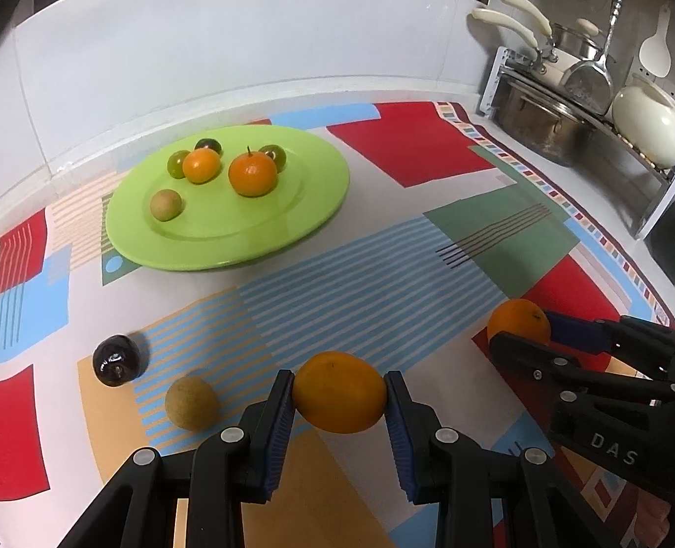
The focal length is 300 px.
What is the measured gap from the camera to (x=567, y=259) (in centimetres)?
24.8

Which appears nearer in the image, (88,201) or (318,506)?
(318,506)

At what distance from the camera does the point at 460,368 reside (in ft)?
0.54

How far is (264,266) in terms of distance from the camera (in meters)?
0.20

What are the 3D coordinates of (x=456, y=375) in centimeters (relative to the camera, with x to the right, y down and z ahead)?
(7.1, 5.9, 16.2)

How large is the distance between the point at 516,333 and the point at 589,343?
52 mm

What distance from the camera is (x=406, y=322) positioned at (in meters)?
0.18

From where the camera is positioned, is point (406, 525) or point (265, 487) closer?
point (265, 487)

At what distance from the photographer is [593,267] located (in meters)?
0.25

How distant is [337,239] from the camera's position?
0.23 metres

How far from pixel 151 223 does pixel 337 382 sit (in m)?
0.21

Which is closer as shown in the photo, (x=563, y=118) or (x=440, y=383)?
(x=440, y=383)

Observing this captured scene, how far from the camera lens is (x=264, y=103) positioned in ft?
1.05

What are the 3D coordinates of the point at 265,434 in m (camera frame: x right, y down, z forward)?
(-0.021, 0.045, 0.076)

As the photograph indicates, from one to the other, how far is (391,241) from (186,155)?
0.686 feet

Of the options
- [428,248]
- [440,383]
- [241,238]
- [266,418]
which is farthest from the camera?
[428,248]

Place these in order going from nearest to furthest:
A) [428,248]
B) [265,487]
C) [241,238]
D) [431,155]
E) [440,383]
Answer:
[265,487] → [440,383] → [241,238] → [428,248] → [431,155]

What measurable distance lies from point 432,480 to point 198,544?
0.186ft

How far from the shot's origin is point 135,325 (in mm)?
163

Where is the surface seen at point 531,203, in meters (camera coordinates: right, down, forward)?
(0.235, -0.092, 0.306)

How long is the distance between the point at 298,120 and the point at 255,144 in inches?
3.17

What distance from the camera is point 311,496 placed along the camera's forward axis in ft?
0.38

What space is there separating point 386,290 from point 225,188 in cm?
16.9
